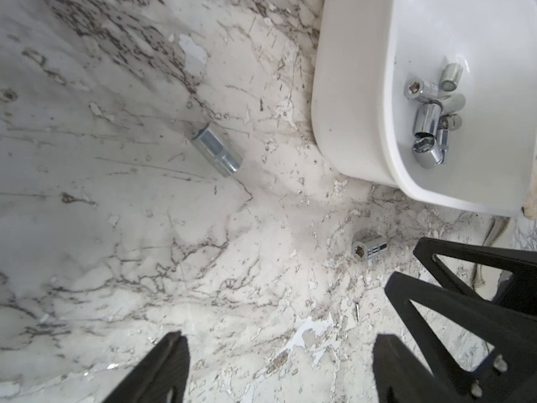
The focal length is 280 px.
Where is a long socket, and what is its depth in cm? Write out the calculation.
Location: (217, 150)
Opposite edges: (200, 130), (238, 170)
Apparent span = sqrt((238 - 200)**2 + (170 - 130)**2) = 55 px
Physical span ~ 2.6 cm
Distance = focal length * physical span / apparent span = 280 * 2.6 / 55 = 13.2 cm
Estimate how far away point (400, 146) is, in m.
0.24
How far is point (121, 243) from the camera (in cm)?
12.5
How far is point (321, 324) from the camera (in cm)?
20.8
